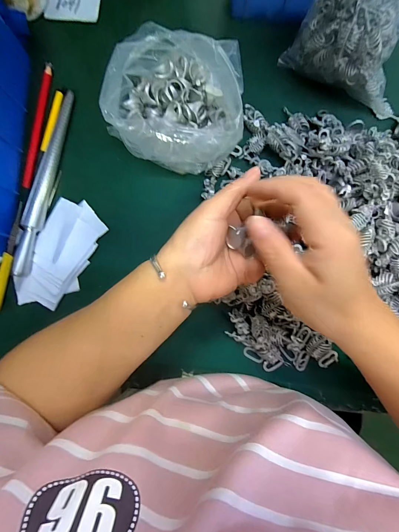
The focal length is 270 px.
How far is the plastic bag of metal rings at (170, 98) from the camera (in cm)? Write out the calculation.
Edge pixels: (176, 30), (177, 173)
True size: about 16.5 cm
Apparent size = sqrt((177 - 176)^2 + (173 - 30)^2) = 143 px
Depth = focal length * true size / apparent size = 270 * 16.5 / 143 = 31.2 cm
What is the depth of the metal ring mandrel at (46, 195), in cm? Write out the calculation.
Edge pixels: (73, 92), (15, 276)
True size: about 23.6 cm
Apparent size = sqrt((73 - 15)^2 + (276 - 92)^2) = 193 px
Depth = focal length * true size / apparent size = 270 * 23.6 / 193 = 33.0 cm
